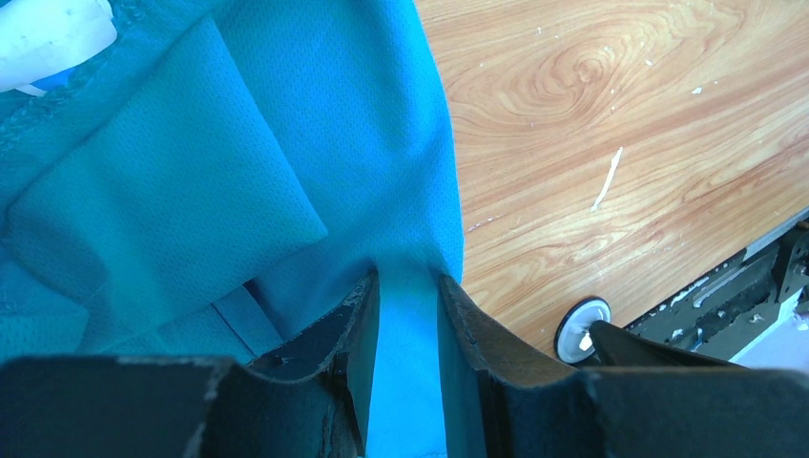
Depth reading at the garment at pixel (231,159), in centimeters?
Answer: ~10.4 cm
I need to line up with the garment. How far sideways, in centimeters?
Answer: left 4.4 cm
